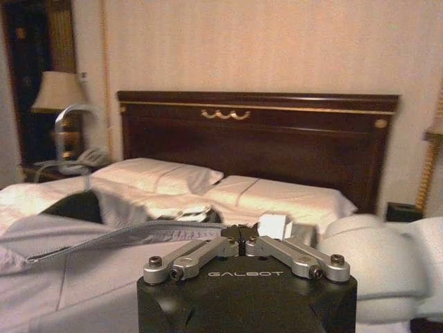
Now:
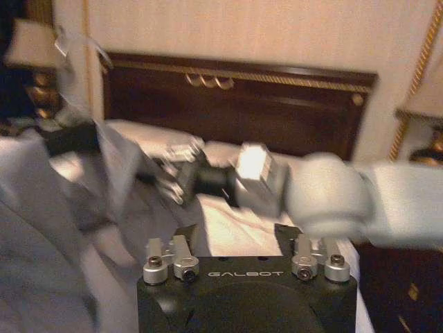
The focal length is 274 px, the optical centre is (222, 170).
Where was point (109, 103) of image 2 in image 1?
[127, 140]
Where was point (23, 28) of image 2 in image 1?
[48, 77]
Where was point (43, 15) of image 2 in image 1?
[66, 62]
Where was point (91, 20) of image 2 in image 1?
[110, 64]
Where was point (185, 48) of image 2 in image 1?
[200, 83]
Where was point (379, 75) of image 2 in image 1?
[403, 96]
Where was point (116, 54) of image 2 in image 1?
[132, 93]
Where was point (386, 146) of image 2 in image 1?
[418, 169]
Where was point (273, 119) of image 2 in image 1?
[293, 148]
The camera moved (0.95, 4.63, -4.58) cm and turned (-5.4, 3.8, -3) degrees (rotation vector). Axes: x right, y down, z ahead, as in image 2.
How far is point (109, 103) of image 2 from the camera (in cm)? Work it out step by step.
Same point in image 1: (127, 140)
Lens distortion: small
Without the rotation = (127, 140) rotated by (5.4, -3.8, 3) degrees = (107, 107)
Shift in y = 107 - 103 = 4 px, too small to triangulate
Depth by eye ≈ 222.5 cm
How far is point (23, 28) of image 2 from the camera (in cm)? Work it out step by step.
Same point in image 1: (48, 77)
Lens distortion: small
Without the rotation = (48, 77) rotated by (5.4, -3.8, 3) degrees = (20, 31)
Shift in x = 20 - 23 = -3 px, too small to triangulate
Depth by eye ≈ 204.8 cm
